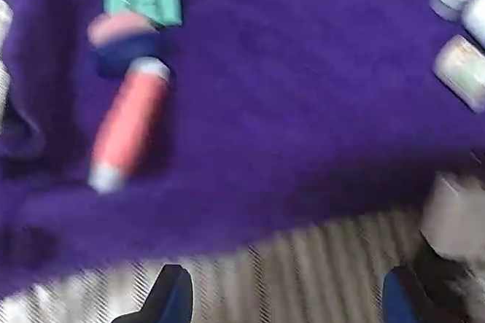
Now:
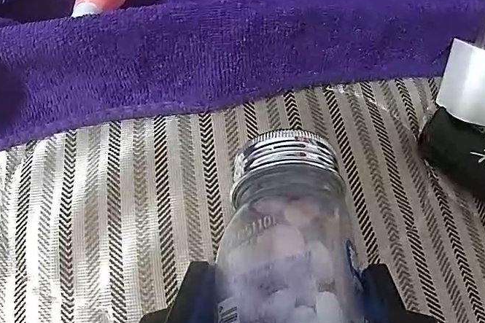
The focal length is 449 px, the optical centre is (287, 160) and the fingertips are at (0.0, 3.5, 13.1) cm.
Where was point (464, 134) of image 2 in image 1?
[443, 267]
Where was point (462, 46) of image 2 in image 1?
[443, 186]
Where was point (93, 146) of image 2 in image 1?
[121, 284]
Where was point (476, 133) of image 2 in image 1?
[457, 264]
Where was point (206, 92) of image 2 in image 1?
[216, 239]
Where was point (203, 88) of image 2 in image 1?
[214, 236]
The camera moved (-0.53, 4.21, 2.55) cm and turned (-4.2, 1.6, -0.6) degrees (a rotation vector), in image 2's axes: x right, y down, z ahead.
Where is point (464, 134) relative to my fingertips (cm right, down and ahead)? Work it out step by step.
Same point in image 1: (443, 267)
Lens distortion: too large to triangulate
Depth by eye ≈ 15.7 cm
Right of the camera ≈ 6.6 cm
Down from the camera ≈ -1.0 cm
From the fingertips = (right, down, depth) - fingertips = (6.6, -1.0, 15.7) - (0.0, 3.5, 13.1) = (6.6, -4.5, 2.6) cm
If I closed now, would that point be between the fingertips? no
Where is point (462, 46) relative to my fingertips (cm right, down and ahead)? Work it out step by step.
Same point in image 1: (443, 186)
Lens distortion: too large to triangulate
Depth by eye ≈ 15.7 cm
Right of the camera ≈ 6.6 cm
Down from the camera ≈ -4.3 cm
From the fingertips = (right, down, depth) - fingertips = (6.6, -4.3, 15.7) - (0.0, 3.5, 13.1) = (6.6, -7.8, 2.6) cm
If I closed now, would that point be between the fingertips? no
